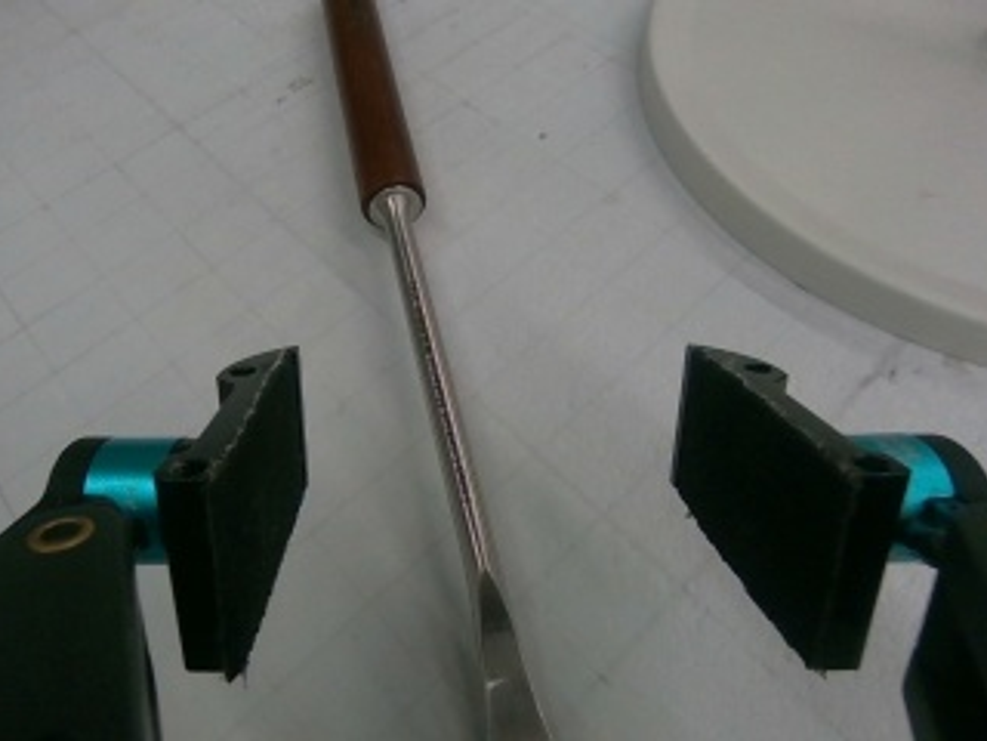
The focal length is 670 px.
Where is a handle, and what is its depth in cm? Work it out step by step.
Location: (365, 81)
Endpoints: (343, 112), (400, 101)
Size in the image = √((400 - 343)² + (112 - 101)²) = 58 px
Real size ≈ 1.7 cm
Depth = focal length · real size / size in the image = 670 · 1.7 / 58 = 19.6 cm
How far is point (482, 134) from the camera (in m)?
0.20
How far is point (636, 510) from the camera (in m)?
0.14
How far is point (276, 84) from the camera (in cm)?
22.2
